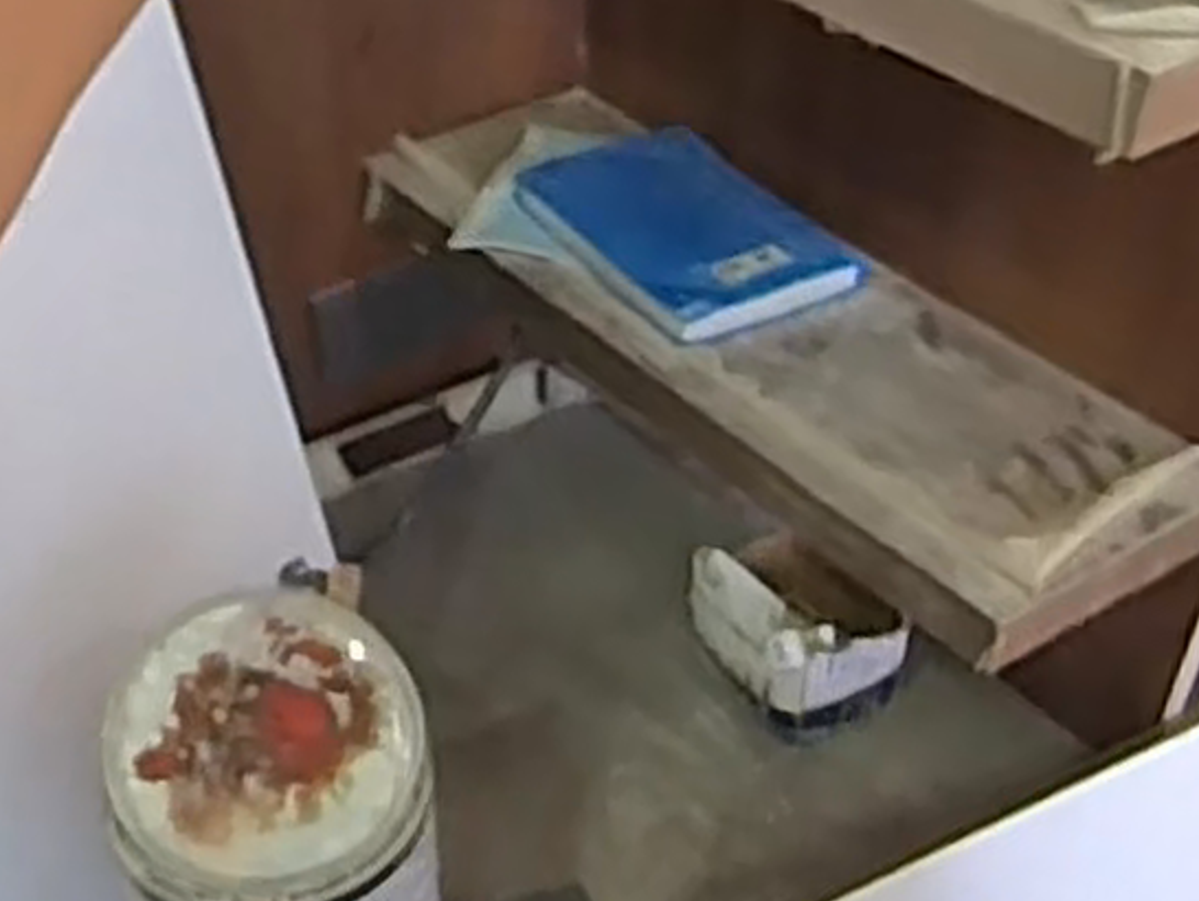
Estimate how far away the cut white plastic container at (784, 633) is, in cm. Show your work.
Opposite edges: (691, 558), (885, 698)
True size ≈ 16.4 cm
Apparent size = √((885 − 691)² + (698 − 558)²) = 239 px
Focal length ≈ 1660 px
Distance = focal length × true size ÷ apparent size = 1660 × 16.4 ÷ 239 = 113.9 cm
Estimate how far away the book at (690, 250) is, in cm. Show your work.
Opposite edges: (516, 178), (866, 279)
True size ≈ 24.1 cm
Apparent size = √((866 − 516)² + (279 − 178)²) = 364 px
Distance = focal length × true size ÷ apparent size = 1660 × 24.1 ÷ 364 = 109.9 cm
